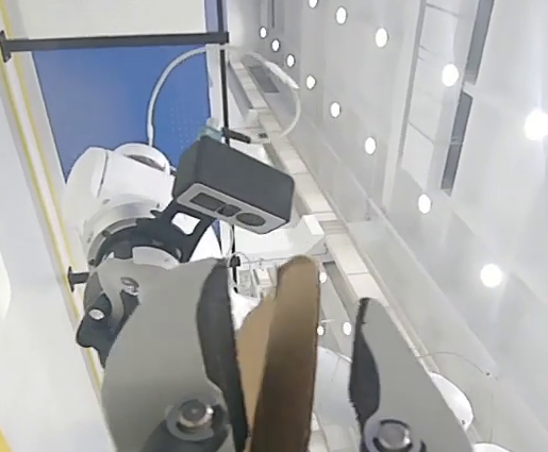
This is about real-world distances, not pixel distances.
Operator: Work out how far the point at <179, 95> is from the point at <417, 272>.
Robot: about 13.5 ft
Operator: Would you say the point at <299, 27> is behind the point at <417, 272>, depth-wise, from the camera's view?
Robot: yes
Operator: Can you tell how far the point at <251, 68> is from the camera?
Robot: about 26.7 ft
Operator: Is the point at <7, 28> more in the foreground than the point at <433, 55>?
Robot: yes
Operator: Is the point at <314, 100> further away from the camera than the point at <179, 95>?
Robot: yes
